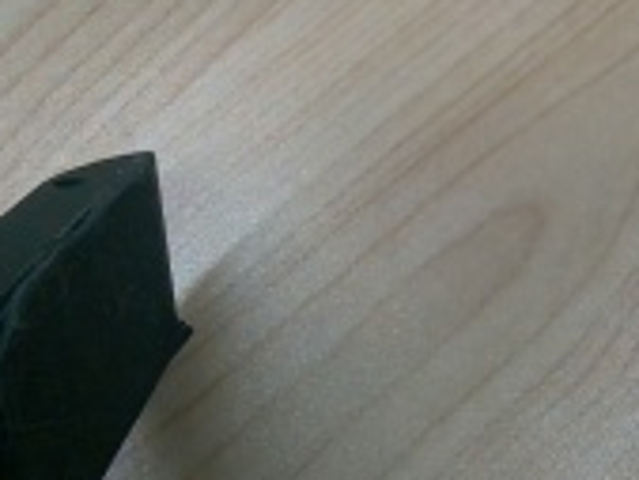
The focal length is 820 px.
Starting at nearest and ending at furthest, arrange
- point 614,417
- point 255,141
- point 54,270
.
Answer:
1. point 54,270
2. point 614,417
3. point 255,141

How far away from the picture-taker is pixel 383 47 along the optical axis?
4.70 inches

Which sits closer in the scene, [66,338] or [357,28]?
[66,338]

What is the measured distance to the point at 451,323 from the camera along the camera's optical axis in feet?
0.33

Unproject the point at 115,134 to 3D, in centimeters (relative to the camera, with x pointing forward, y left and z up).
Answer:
(11.9, 2.8, 1.5)

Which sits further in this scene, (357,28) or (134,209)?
(357,28)

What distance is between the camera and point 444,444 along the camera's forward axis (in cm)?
9.6

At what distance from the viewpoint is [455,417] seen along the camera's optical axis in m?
0.10

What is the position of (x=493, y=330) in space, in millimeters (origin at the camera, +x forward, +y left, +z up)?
(101, -22, -11)

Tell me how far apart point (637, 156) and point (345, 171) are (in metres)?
0.04

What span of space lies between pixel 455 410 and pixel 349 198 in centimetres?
3.1

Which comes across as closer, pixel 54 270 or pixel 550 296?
pixel 54 270

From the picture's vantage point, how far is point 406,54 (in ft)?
0.39

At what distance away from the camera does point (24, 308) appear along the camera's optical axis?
65 millimetres

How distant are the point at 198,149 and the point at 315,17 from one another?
27 millimetres

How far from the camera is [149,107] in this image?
0.394ft

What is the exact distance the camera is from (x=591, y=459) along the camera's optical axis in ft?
0.30

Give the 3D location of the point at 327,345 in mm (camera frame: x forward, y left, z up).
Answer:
(103, -1, -13)

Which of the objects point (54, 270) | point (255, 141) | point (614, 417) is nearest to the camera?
point (54, 270)

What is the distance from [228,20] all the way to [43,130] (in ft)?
0.10

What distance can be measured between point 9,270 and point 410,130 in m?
0.06

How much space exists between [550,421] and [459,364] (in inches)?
0.50

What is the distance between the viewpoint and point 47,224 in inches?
3.00
